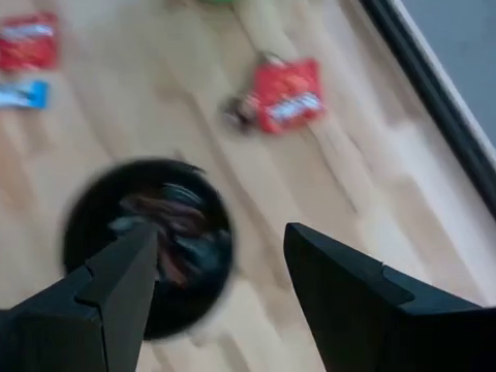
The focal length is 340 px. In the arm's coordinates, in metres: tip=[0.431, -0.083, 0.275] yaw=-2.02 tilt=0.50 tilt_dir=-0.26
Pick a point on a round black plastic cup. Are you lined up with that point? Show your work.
Round black plastic cup: at (128, 175)
Going straight down, the gripper lands at: (233, 234)
Error right in the image: about -0.094 m
Error up in the image: about 0.053 m
Image right, in the arm's axes = (cos(yaw), sin(yaw)) = (cos(-2.02), sin(-2.02)) = (-0.434, -0.901)
Image up, in the arm's axes = (-sin(yaw), cos(yaw)) = (0.901, -0.434)
Move = error right * image right + error up * image up = -0.094 * (-0.434, -0.901) + 0.053 * (0.901, -0.434) = (0.089, 0.062) m
Target = tip + move = (0.431, -0.083) + (0.089, 0.062) = (0.520, -0.021) m
Length of the move = sqrt(0.089^2 + 0.062^2) = 0.108 m
Lined up (within 0.02 m)? 0.108 >= 0.02, so no
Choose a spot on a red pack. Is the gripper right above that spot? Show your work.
Red pack: at (25, 34)
Going straight down, the gripper lands at: (233, 234)
Error right in the image: about -0.250 m
Error up in the image: about 0.239 m
Image right, in the arm's axes = (cos(yaw), sin(yaw)) = (cos(-2.02), sin(-2.02)) = (-0.434, -0.901)
Image up, in the arm's axes = (-sin(yaw), cos(yaw)) = (0.901, -0.434)
Move = error right * image right + error up * image up = -0.250 * (-0.434, -0.901) + 0.239 * (0.901, -0.434) = (0.324, 0.122) m
Target = tip + move = (0.431, -0.083) + (0.324, 0.122) = (0.755, 0.039) m
Length of the move = sqrt(0.324^2 + 0.122^2) = 0.346 m
Lined up (within 0.02 m)? 0.346 >= 0.02, so no
